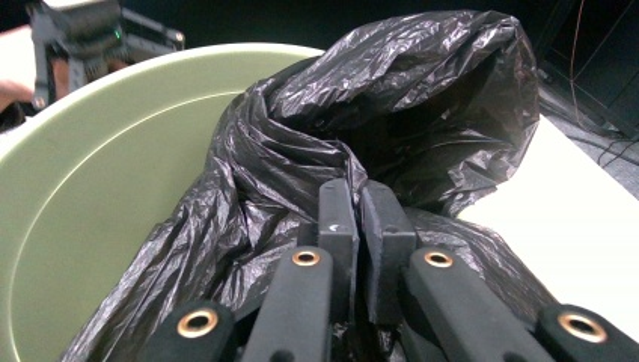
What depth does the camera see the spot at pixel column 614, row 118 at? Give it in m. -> Roughly 1.310 m.
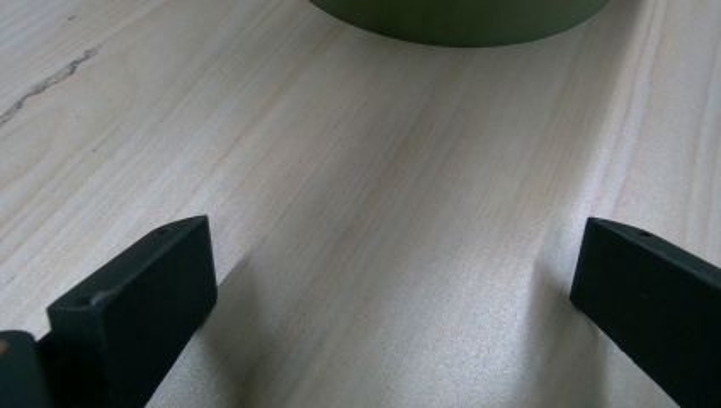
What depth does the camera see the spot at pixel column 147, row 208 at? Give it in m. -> Roughly 0.109 m.
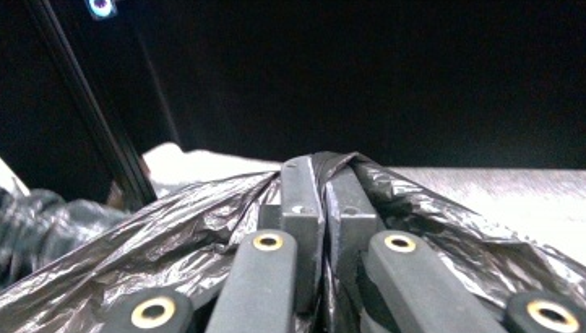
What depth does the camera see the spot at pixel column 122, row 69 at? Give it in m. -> Roughly 1.125 m.
